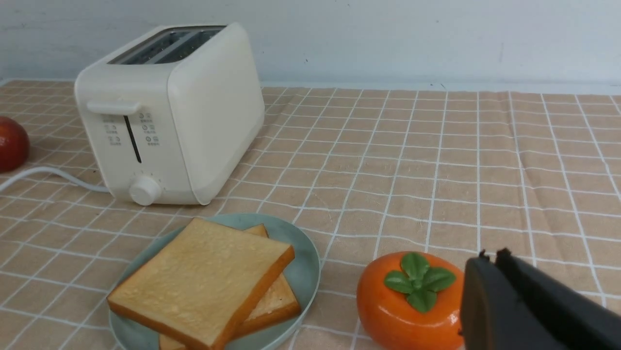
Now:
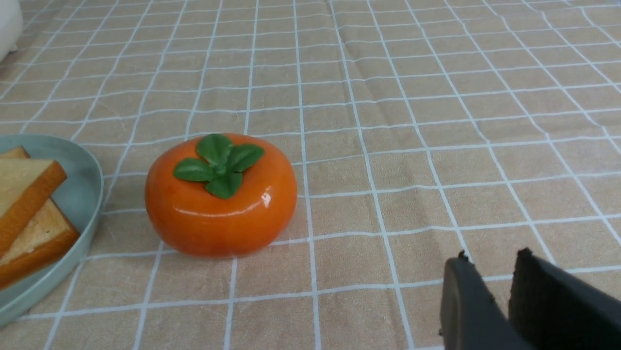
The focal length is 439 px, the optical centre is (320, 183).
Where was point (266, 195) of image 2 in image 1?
[454, 317]
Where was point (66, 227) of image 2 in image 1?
[294, 299]
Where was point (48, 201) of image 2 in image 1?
[281, 274]
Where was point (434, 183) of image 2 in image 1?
hidden
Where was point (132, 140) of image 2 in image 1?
[337, 231]
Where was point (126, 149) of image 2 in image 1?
[332, 238]
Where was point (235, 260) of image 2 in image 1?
out of view
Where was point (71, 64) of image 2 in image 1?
[293, 156]
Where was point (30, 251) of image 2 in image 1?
[269, 312]
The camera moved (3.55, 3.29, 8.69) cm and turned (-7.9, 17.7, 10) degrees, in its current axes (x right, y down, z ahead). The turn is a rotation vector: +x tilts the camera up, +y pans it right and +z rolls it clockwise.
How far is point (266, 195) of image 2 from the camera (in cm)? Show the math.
Match in image 1: (454, 317)
Lens distortion: small
Corrected for the turn = (454, 317) rotated by (7.9, -17.7, -10) degrees = (327, 236)
Parallax in x = 327 − 266 = 61 px
Pixels from centre = 327 − 320 = 7 px
Depth = (focal length × move right − pixels from centre × move ahead) / parallax = (439 × 3.55 − 7 × 8.69) / 61 = (1558.45 − 60.83) / 61 = 1497.62 / 61 = 24.6 cm
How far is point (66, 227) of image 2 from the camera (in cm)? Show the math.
Match in image 1: (294, 299)
Lens distortion: small
Corrected for the turn = (294, 299) rotated by (7.9, -17.7, -10) degrees = (171, 256)
Parallax in x = 171 − 66 = 105 px
Pixels from centre = 171 − 320 = -149 px
Depth = (focal length × move right − pixels from centre × move ahead) / parallax = (439 × 3.55 − (-149) × 8.69) / 105 = (1558.45 − (-1294.81)) / 105 = 2853.26 / 105 = 27.2 cm
